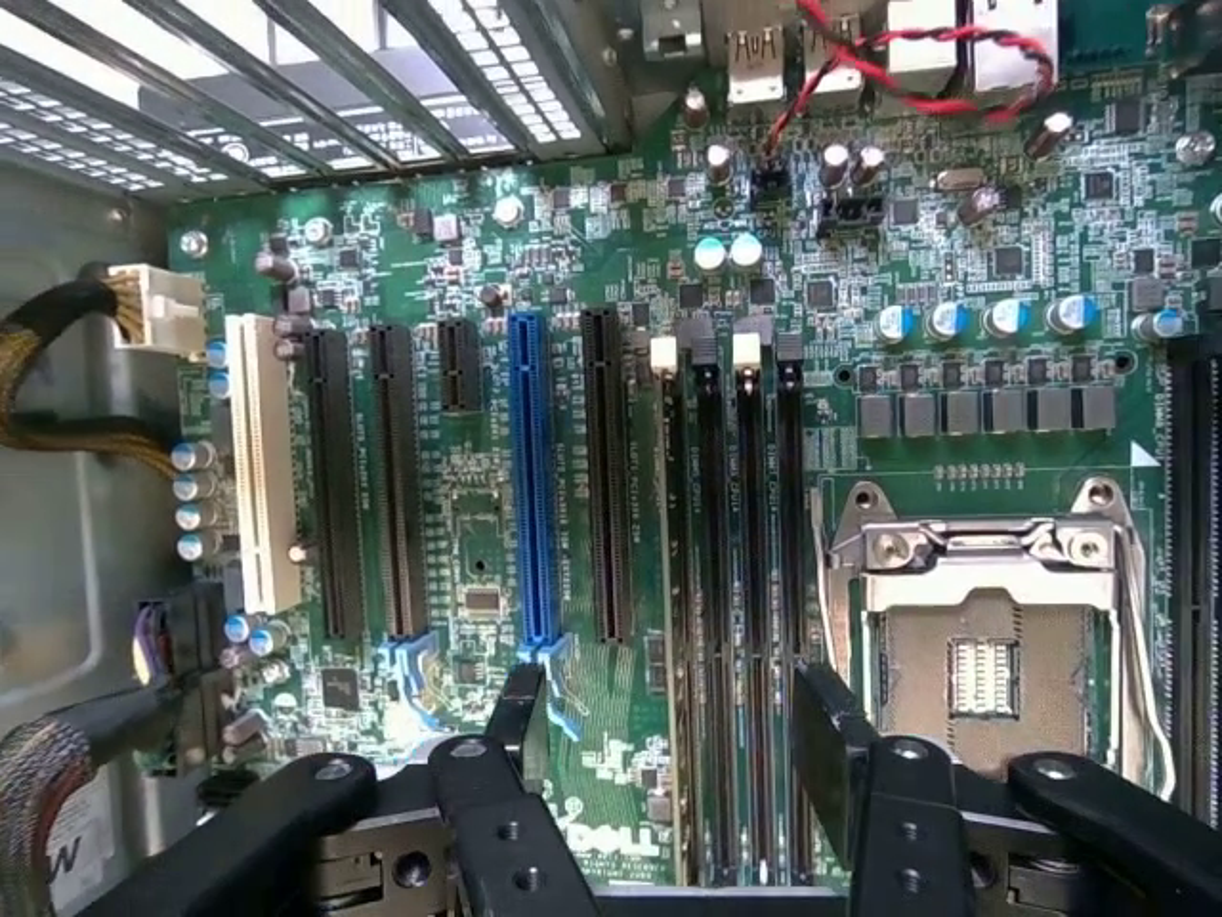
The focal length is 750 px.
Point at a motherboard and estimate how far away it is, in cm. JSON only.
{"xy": [669, 421], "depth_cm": 20.0}
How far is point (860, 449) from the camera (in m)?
0.195
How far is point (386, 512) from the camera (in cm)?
21.3
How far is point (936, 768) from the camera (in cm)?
9.9
